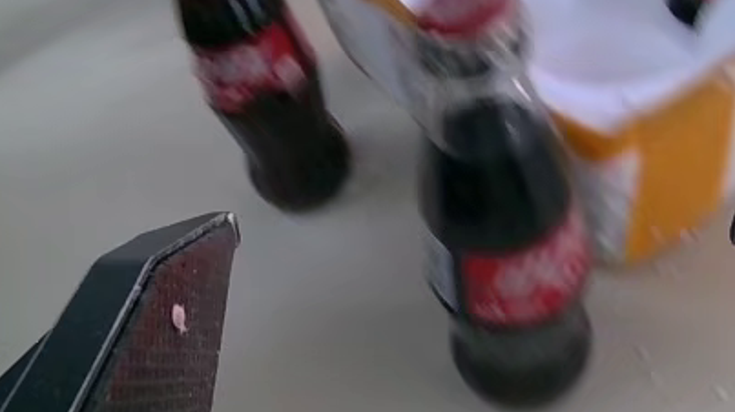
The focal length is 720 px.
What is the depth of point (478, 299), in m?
0.22
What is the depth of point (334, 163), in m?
0.37
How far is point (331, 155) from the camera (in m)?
0.36
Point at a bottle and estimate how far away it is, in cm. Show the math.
Pixel: (507, 261)
Endpoints: (422, 197), (572, 185)
Size in pixels = √((572 - 422)² + (197 - 185)²) = 150 px
Real size ≈ 4.2 cm
Depth = focal length × real size / size in pixels = 720 × 4.2 / 150 = 20.2 cm
